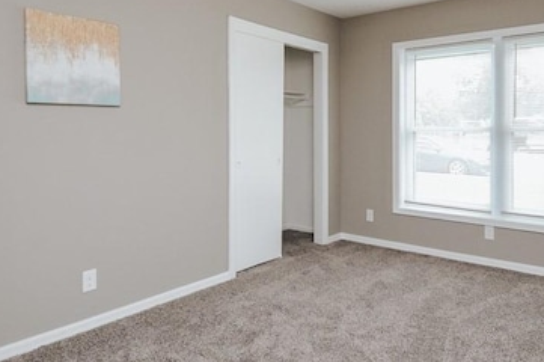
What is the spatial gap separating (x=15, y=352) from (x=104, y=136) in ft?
4.18

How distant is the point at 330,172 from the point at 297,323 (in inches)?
88.1

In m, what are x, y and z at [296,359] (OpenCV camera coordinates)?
(0.14, 0.94, 2.56)

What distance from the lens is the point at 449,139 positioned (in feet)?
14.0

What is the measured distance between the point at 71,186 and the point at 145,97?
0.75m

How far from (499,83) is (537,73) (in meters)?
0.32

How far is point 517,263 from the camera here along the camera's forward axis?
3.86 meters

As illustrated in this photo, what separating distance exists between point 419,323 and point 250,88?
7.68 ft

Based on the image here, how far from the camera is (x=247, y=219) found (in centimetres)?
421

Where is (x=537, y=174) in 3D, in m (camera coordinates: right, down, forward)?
(2.29, -0.05, 3.73)

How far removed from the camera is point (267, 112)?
427 cm

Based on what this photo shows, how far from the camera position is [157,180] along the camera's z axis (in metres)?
3.40

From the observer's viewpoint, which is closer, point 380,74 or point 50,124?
point 50,124

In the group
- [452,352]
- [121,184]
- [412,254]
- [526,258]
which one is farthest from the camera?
[412,254]

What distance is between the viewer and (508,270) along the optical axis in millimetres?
3867

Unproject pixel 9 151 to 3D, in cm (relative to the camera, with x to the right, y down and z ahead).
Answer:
(-141, -17, 269)

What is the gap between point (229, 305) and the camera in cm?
337

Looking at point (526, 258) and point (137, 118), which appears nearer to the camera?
point (137, 118)

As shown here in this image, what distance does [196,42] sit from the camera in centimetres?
352

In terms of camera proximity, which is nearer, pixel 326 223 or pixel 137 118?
pixel 137 118

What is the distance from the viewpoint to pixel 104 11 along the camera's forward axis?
2.99m

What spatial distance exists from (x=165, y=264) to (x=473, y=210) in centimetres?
277

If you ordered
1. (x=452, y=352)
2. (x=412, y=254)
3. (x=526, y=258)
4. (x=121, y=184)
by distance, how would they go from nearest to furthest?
(x=452, y=352) → (x=121, y=184) → (x=526, y=258) → (x=412, y=254)
